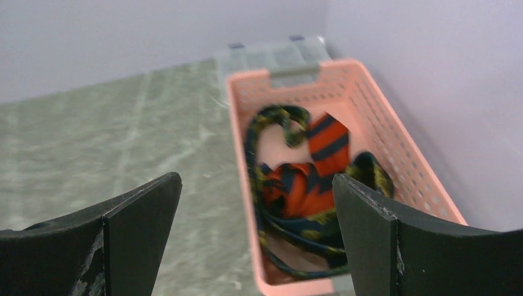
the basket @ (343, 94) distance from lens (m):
0.437
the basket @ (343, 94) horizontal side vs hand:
right
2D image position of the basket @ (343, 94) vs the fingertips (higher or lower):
higher
